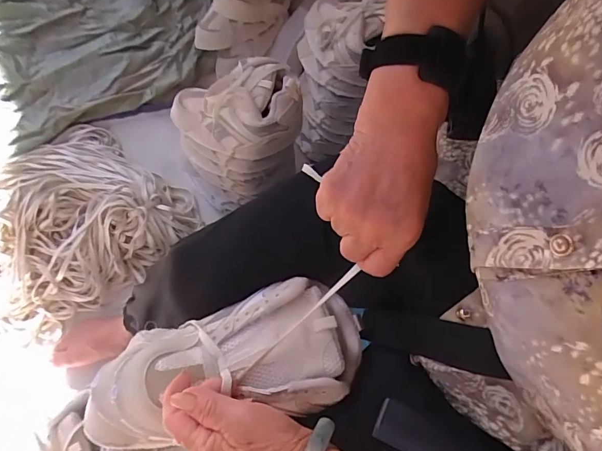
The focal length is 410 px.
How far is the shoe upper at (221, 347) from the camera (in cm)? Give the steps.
Opposite edges: (86, 404), (360, 337)
Physical size ≈ 24.8 cm
Apparent size = √((360 - 86)² + (404 - 337)²) = 282 px
Depth = focal length · physical size / apparent size = 410 · 24.8 / 282 = 36.1 cm
